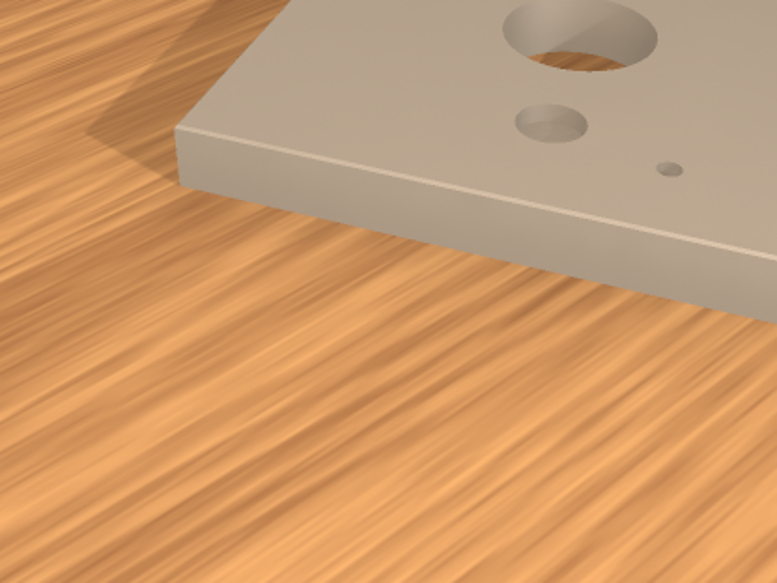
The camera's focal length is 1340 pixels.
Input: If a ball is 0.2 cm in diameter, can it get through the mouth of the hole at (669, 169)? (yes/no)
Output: yes
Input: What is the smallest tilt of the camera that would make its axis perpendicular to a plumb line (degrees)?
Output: 40
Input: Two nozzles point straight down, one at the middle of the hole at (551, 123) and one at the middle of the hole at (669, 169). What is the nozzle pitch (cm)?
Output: 2.2
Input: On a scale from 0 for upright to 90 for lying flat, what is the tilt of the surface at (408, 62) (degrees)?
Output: 90
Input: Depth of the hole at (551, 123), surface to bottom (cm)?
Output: 0.3
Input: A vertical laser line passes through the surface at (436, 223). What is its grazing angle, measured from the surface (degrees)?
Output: 0
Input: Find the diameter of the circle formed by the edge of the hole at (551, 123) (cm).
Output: 1.2
